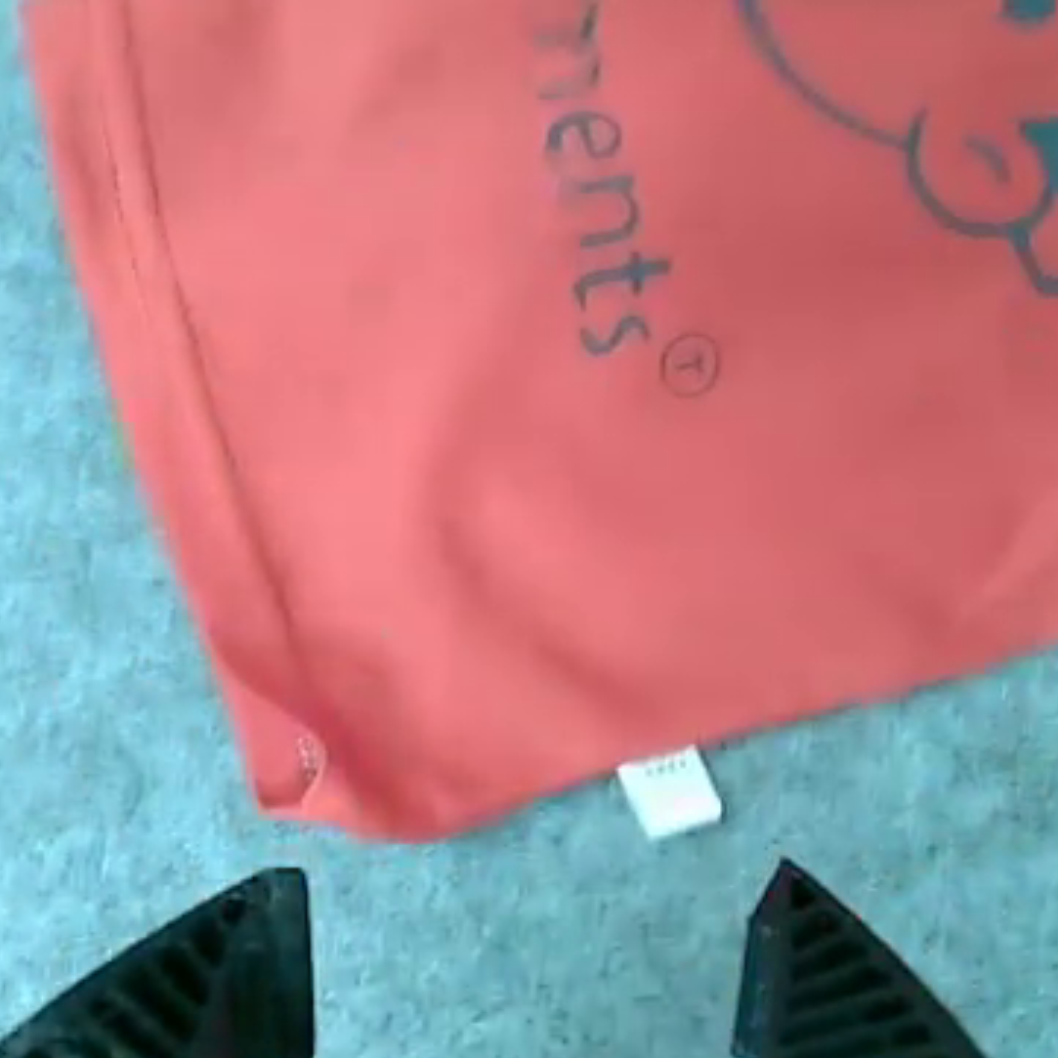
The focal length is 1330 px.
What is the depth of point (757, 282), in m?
0.237
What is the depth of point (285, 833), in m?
0.258
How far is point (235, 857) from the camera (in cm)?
25.9
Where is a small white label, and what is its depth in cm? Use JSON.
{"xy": [669, 792], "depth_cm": 25.7}
